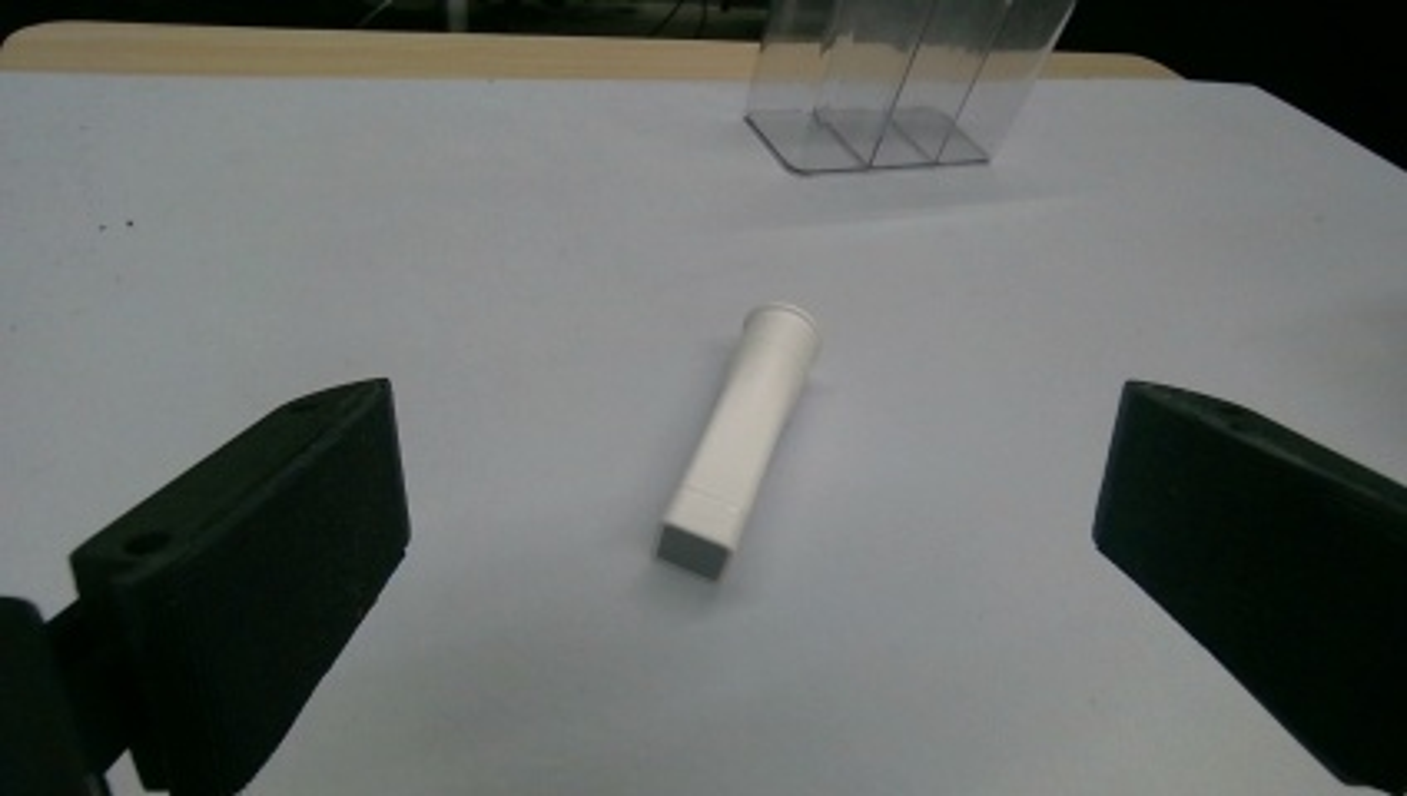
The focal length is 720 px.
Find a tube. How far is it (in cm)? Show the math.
Position in the image: (741, 432)
Endpoints: (708, 425), (772, 451)
Size in the image = sqrt((772 - 708)^2 + (451 - 425)^2) = 69 px
Real size ≈ 1.9 cm
Distance from the camera = focal length * real size / size in the image = 720 * 1.9 / 69 = 19.8 cm
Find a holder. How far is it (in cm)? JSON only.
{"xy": [897, 84], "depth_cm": 32.9}
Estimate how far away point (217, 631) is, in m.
0.058
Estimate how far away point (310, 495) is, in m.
0.069
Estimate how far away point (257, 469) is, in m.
0.066
